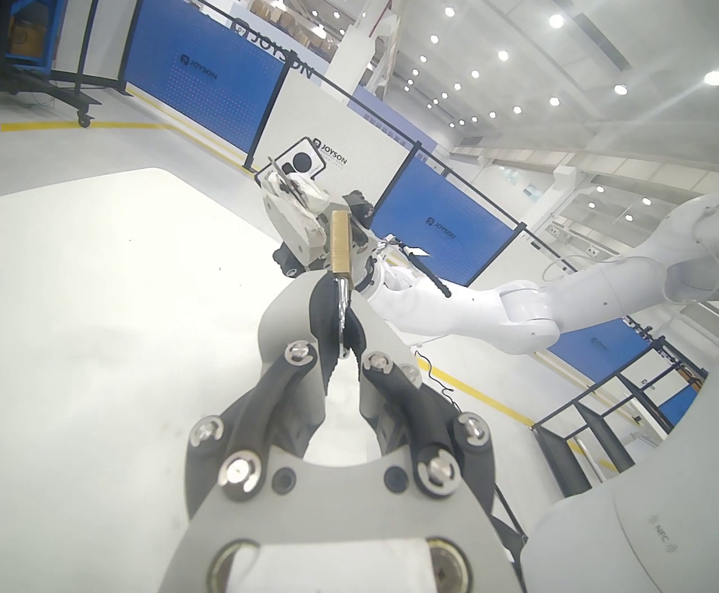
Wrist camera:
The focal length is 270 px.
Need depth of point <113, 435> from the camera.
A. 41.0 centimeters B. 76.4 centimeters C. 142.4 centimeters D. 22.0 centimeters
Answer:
D.
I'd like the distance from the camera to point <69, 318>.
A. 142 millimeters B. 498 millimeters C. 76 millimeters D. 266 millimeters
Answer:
D.
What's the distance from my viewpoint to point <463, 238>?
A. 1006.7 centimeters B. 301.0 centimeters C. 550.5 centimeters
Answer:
B.
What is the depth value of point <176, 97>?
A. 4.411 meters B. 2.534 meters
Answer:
B.
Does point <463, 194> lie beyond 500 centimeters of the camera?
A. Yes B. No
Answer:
B.
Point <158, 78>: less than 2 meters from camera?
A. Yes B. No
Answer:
B.
